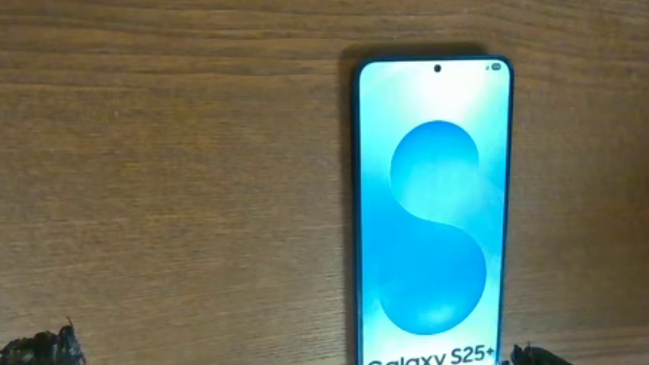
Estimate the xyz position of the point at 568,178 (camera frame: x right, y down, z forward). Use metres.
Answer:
(0.125, -0.002, 0.245)

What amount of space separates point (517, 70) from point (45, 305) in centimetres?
23.8

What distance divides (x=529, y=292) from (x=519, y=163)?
70 millimetres

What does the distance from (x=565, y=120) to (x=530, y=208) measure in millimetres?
47

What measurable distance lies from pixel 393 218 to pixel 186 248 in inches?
3.64

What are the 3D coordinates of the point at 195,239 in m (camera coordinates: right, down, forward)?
(-0.056, 0.025, 0.199)

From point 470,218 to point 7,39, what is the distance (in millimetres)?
207

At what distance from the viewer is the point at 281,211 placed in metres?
0.207

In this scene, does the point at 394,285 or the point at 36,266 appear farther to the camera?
the point at 394,285

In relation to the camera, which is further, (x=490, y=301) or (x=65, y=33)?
(x=490, y=301)

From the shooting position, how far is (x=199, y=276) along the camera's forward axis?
202mm

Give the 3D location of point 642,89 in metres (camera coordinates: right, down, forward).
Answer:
(0.164, -0.048, 0.249)

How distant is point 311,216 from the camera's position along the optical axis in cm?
21.1

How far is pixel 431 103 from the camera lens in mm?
209

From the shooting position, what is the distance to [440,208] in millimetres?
217

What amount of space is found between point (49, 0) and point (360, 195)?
0.476ft

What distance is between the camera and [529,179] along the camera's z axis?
0.239m

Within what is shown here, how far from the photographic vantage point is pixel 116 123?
0.607 ft

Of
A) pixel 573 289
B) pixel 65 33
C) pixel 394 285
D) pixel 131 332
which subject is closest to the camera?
pixel 65 33

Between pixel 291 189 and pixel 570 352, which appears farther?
pixel 570 352

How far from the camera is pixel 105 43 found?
18.0cm

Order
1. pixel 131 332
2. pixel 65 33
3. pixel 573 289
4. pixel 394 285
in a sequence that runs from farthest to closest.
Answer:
pixel 573 289 → pixel 394 285 → pixel 131 332 → pixel 65 33

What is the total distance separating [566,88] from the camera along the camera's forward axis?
9.33 inches
